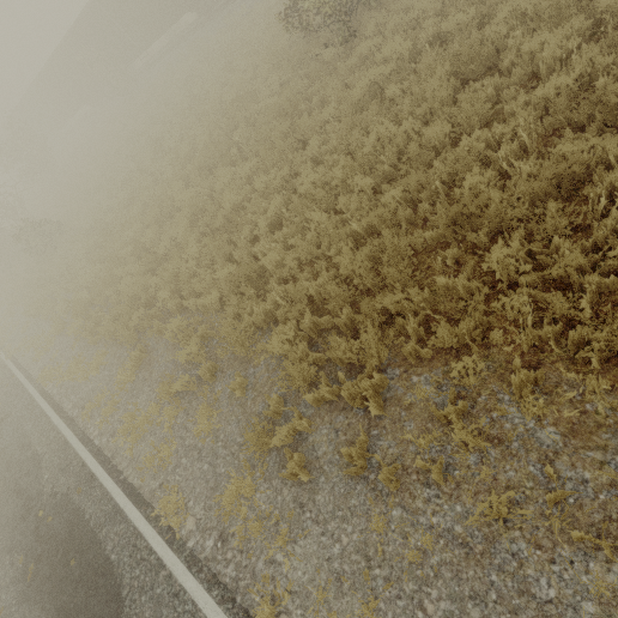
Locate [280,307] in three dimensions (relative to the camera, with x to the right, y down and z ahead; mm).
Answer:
(-541, -38, 7082)

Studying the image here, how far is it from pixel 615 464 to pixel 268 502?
3735 millimetres

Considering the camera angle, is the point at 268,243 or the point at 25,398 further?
the point at 25,398

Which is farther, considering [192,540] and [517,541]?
[192,540]

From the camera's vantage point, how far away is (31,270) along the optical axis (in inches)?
751

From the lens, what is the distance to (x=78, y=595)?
5934 millimetres

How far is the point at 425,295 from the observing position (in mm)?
5158

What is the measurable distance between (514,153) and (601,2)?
2238 mm

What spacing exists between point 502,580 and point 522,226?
12.0 feet

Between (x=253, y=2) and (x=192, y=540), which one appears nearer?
(x=192, y=540)

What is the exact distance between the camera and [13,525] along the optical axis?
26.3 ft

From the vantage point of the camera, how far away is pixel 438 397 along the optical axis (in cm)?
457

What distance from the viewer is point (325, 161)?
7.90m

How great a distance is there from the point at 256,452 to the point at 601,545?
3882mm

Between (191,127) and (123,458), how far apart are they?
43.8 ft

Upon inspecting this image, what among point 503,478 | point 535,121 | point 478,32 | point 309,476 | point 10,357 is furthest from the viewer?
point 10,357

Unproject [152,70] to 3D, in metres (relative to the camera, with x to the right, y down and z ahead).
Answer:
(-11.21, -17.09, 26.24)

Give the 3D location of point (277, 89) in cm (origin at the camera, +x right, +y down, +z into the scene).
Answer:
(-103, -698, 1196)

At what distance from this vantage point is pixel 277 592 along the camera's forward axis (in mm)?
4409

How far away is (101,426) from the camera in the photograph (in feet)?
27.0

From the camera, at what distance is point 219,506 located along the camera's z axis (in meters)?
5.53

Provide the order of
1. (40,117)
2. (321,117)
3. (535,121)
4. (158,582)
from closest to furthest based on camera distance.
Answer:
1. (158,582)
2. (535,121)
3. (321,117)
4. (40,117)
